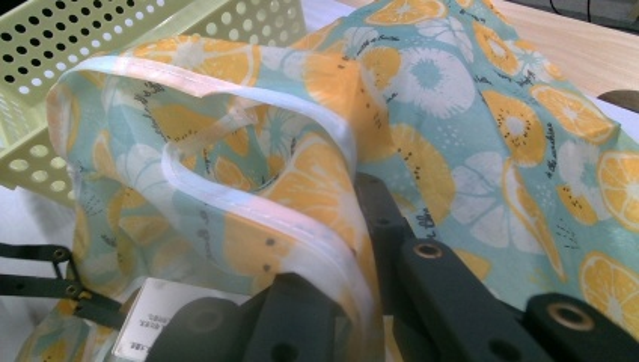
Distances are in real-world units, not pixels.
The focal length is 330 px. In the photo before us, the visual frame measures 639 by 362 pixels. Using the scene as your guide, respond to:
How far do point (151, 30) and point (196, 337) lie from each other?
1.476ft

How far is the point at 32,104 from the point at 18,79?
0.098ft

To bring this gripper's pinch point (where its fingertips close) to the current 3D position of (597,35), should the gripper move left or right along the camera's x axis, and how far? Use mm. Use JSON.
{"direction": "right", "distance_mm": 234}

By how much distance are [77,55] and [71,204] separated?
208 mm

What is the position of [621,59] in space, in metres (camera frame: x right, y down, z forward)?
(0.247, -0.099, 0.266)

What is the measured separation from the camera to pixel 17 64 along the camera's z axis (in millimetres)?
339

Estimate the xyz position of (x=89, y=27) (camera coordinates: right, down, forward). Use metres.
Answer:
(-0.256, -0.170, 0.363)

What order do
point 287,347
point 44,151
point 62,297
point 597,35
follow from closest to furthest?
1. point 287,347
2. point 62,297
3. point 44,151
4. point 597,35

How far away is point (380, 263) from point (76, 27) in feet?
1.427

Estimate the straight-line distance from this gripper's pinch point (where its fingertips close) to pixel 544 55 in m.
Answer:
0.282

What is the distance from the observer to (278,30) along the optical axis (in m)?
0.300

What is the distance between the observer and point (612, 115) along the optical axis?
221 millimetres

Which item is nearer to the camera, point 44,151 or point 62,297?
point 62,297

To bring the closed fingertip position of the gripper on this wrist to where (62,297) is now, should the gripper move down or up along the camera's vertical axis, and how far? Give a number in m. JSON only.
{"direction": "down", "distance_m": 0.060}

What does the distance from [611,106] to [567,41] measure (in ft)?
0.319

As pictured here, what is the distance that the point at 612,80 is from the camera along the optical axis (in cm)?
25.8

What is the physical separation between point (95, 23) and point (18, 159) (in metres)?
0.228

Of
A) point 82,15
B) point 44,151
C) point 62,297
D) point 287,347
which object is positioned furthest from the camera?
point 82,15

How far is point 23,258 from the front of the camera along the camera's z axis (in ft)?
0.591

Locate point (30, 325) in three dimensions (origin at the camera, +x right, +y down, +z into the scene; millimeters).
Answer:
(-206, 104, 233)

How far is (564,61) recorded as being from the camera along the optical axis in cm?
27.7

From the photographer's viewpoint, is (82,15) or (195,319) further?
(82,15)

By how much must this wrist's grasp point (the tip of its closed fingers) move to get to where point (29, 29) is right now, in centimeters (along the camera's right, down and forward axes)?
(-30.3, -16.0, 21.9)

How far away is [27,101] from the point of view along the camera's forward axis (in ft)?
1.185

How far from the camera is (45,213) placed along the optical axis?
0.942 ft

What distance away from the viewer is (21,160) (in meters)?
0.218
